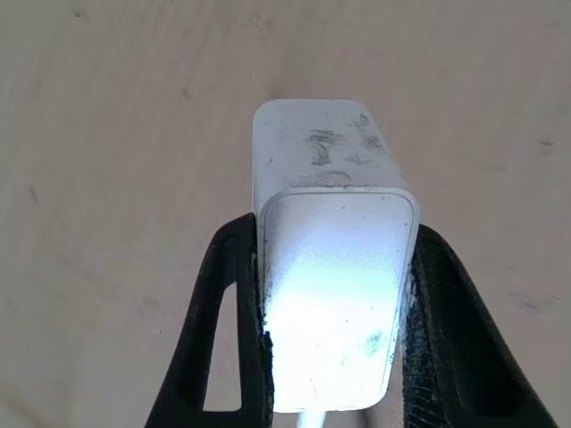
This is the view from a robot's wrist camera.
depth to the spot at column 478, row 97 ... 31.0cm
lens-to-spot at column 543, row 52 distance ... 31.8cm
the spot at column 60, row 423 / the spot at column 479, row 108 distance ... 25.9cm
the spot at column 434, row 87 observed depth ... 30.5cm
